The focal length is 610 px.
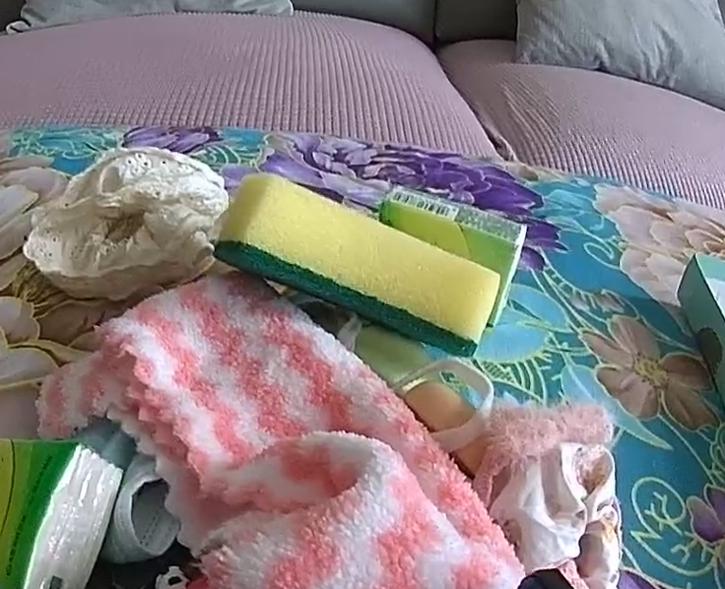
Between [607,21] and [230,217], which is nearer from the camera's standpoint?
[230,217]

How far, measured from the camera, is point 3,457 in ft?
0.47

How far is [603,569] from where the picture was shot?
0.511 feet

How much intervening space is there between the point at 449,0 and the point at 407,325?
35.83 inches

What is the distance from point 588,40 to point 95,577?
85.4 centimetres

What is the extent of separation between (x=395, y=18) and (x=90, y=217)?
81.6cm

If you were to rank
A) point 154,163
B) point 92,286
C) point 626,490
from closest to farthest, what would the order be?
point 626,490, point 92,286, point 154,163

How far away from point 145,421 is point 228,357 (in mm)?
35

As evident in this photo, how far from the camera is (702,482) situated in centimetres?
22.1

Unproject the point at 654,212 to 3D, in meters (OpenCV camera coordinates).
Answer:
(0.224, -0.070, 0.423)

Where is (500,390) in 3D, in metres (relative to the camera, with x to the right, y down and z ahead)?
(0.058, 0.038, 0.245)

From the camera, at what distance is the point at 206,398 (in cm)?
17.5

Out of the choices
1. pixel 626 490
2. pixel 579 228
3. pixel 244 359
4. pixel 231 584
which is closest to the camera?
pixel 231 584

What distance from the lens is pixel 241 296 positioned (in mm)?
202

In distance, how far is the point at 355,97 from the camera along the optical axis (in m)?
0.53

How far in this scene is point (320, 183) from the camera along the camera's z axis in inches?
14.59

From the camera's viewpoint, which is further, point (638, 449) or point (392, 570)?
point (638, 449)

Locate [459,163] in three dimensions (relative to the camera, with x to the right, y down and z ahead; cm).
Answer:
(7.1, -9.4, 42.5)

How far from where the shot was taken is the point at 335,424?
0.17m

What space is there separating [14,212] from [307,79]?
32.1 cm

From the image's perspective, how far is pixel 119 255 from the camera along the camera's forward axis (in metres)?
0.26

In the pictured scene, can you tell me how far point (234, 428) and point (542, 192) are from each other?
308 mm

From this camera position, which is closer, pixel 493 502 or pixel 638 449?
pixel 493 502
